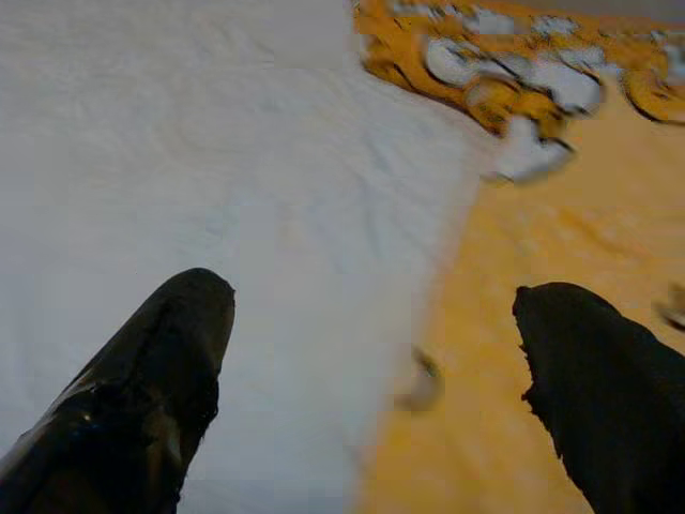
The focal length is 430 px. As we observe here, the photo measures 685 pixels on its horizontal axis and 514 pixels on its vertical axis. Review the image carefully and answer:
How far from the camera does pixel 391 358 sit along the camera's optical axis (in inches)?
11.13

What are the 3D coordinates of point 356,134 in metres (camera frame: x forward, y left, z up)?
(0.505, -0.017, 0.141)

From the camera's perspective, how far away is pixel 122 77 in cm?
56.5

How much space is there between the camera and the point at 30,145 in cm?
42.4

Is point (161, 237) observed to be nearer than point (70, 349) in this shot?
No

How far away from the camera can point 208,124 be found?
492 mm

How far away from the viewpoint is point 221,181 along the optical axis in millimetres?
411

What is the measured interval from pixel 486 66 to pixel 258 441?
19.68 inches

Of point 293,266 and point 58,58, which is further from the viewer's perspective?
point 58,58

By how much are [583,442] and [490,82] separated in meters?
0.527

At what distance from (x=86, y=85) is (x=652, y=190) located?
62.6cm

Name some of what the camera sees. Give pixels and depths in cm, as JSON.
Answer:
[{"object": "yellow duck-print blanket", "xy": [557, 245], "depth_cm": 34.6}]

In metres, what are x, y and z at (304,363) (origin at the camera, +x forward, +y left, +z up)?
(0.278, 0.024, -0.069)

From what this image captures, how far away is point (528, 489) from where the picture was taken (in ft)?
0.765

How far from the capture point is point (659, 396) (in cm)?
6.1

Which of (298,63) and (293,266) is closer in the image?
(293,266)

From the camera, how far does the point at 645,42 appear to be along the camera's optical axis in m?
0.974

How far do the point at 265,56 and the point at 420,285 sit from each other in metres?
0.516
